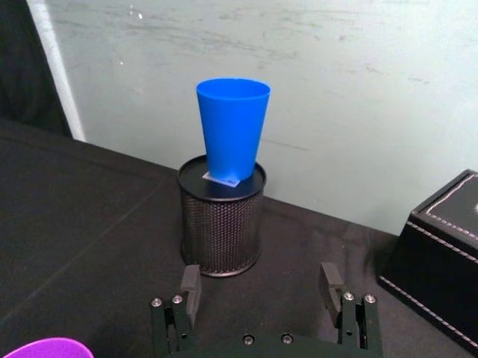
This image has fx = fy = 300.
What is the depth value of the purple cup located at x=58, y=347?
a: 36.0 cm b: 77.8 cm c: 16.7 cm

c

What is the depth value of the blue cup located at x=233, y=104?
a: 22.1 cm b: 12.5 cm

a

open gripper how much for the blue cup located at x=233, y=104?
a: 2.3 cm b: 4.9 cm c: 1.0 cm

b

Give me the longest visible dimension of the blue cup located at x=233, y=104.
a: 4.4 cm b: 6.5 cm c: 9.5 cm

c

